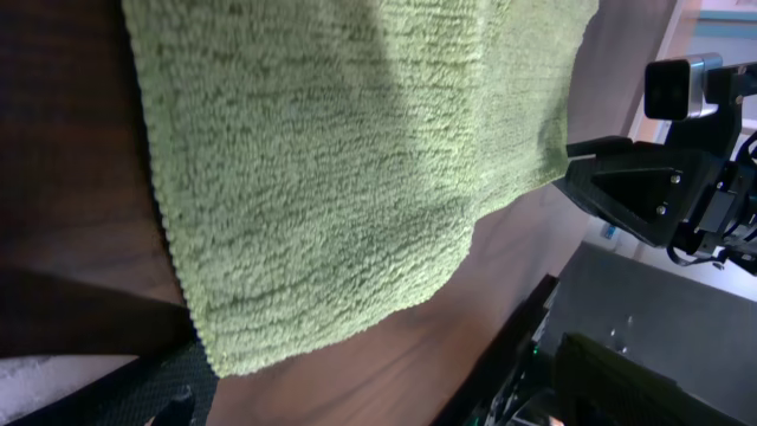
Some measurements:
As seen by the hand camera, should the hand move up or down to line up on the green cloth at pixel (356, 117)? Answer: up
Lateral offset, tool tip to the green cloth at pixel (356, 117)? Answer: left: 0.006m
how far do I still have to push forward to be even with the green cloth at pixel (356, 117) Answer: approx. 0.035m
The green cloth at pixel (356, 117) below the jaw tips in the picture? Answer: no
